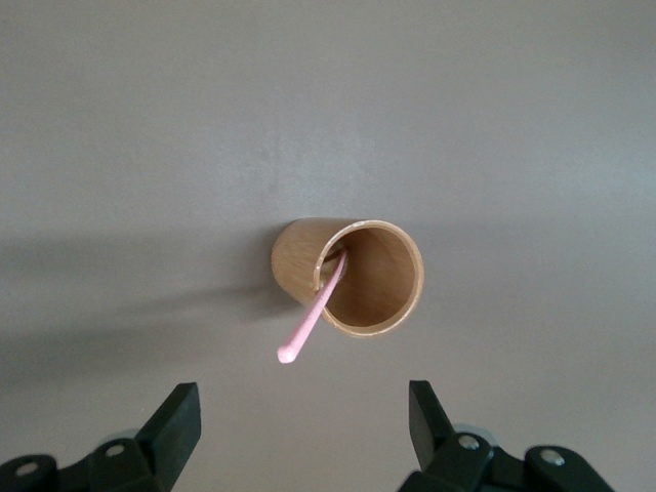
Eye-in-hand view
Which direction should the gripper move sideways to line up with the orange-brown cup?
Right.
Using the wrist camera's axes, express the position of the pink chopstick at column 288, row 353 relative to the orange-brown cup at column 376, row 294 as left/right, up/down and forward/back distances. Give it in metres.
Left by 0.055 meters, then down by 0.009 meters, then back by 0.141 meters.
